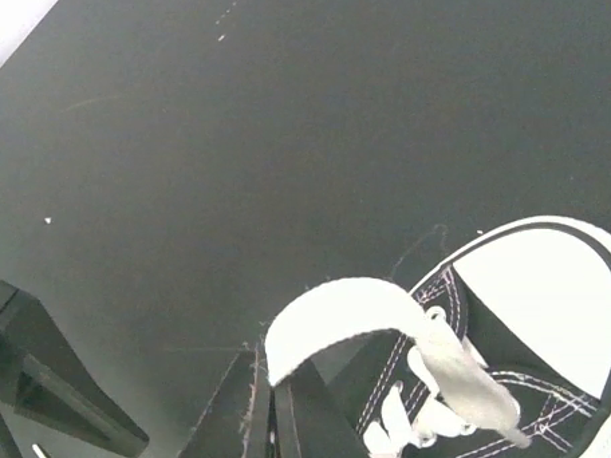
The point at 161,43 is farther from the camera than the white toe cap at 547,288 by 9.0 inches.
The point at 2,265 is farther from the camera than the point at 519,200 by 5.5 inches.
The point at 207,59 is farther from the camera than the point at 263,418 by 12.9 inches.
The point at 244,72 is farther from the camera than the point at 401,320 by 10.5 inches.
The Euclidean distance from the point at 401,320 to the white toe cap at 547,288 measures 4.7 inches.
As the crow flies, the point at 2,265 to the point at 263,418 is 15.9 inches.
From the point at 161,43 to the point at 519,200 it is 12.7 inches.
